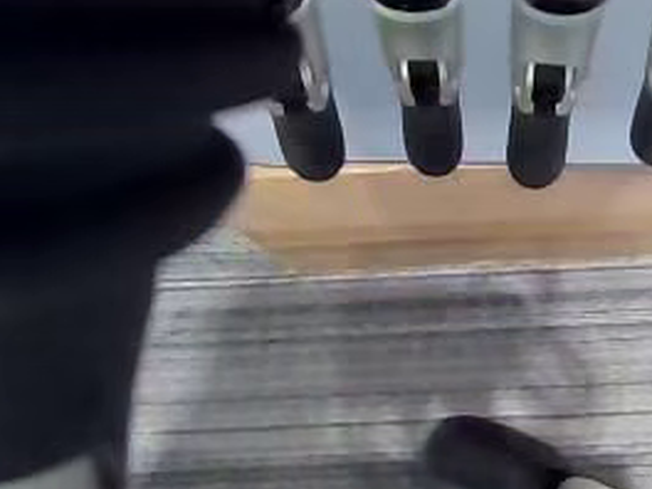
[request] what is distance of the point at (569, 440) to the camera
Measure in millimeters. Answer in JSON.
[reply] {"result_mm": 535}
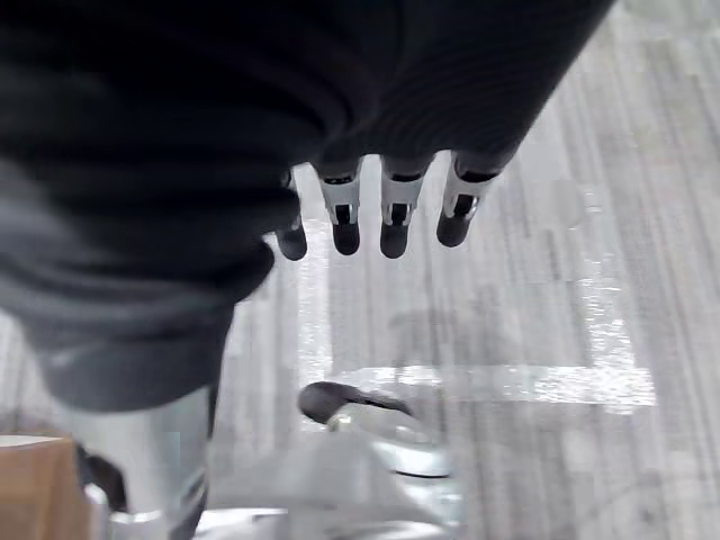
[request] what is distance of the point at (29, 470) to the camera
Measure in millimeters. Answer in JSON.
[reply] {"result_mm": 561}
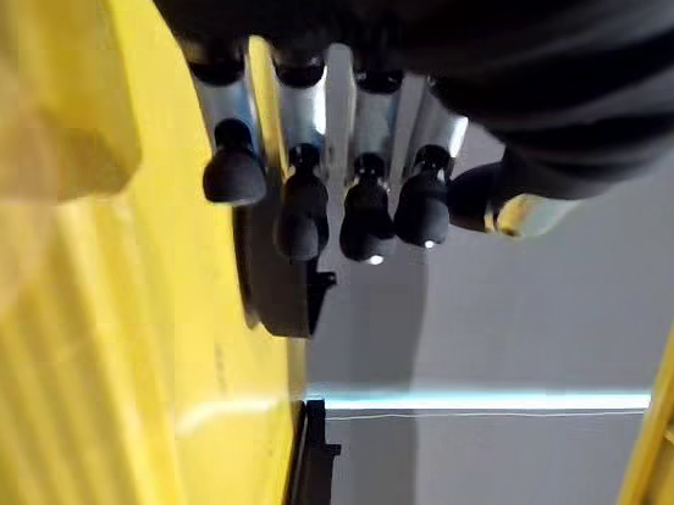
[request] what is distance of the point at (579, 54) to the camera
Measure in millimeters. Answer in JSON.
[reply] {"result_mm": 50}
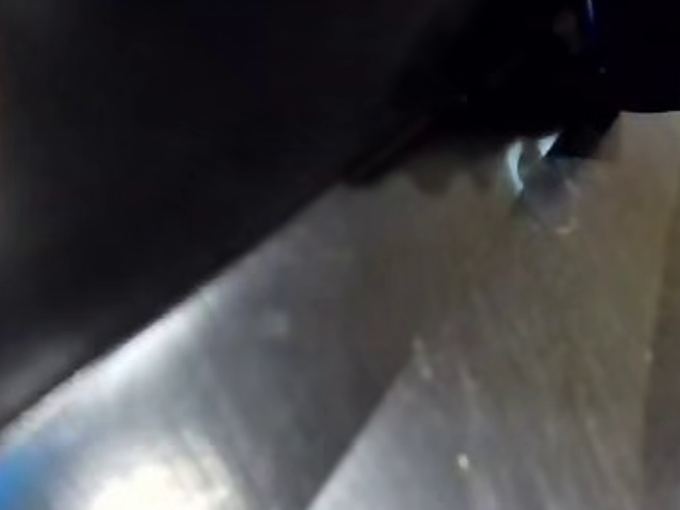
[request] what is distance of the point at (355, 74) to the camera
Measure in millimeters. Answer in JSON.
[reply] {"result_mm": 96}
